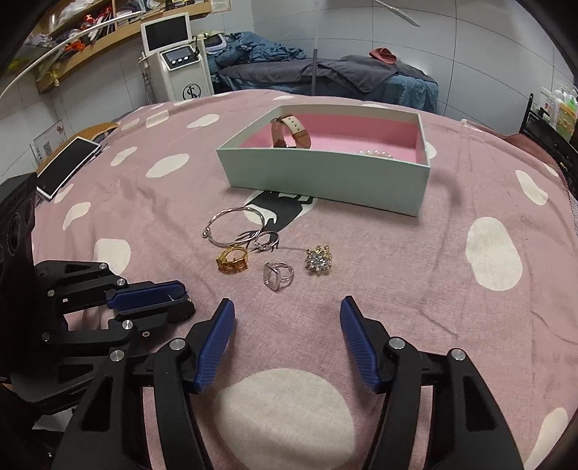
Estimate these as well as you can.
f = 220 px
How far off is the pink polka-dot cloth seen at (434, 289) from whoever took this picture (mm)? 118 mm
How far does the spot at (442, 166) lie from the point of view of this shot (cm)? 20.7 cm
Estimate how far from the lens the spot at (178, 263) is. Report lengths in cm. 16.7 cm
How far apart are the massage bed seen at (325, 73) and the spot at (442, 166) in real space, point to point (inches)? 29.8 in
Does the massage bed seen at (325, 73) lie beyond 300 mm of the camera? yep
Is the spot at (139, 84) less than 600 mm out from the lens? nope
